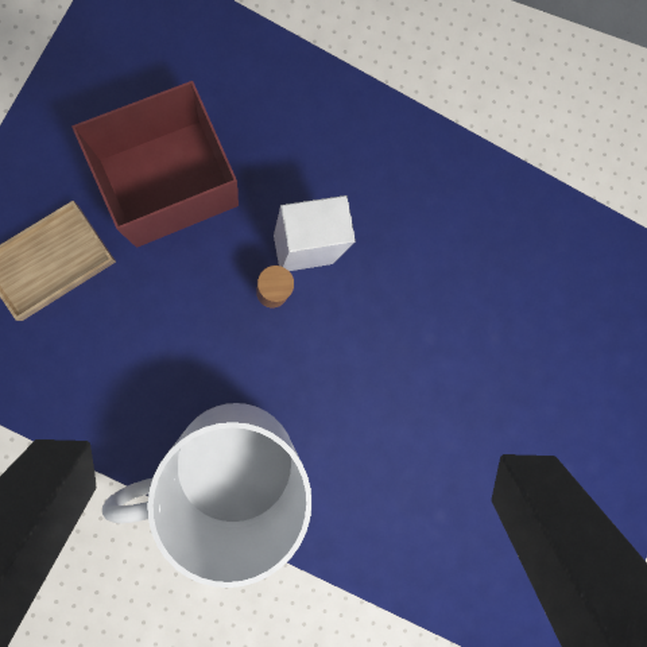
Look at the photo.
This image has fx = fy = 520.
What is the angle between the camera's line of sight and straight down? 9 deg
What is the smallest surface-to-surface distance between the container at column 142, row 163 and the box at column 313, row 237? 3.6 cm
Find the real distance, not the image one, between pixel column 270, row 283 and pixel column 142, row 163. 14.8 cm
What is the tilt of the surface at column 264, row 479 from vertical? 90 deg
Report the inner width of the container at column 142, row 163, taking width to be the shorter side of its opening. 7.1 cm
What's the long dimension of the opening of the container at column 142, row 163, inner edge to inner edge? 8.2 cm
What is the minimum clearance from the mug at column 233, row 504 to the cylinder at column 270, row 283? 7.7 cm
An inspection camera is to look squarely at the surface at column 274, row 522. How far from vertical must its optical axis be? 90 deg
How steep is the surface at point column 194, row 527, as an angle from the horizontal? 90 deg
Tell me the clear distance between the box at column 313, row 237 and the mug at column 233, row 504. 10.6 cm
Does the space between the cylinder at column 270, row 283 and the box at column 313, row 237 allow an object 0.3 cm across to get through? yes
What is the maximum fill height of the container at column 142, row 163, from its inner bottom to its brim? 5.9 cm
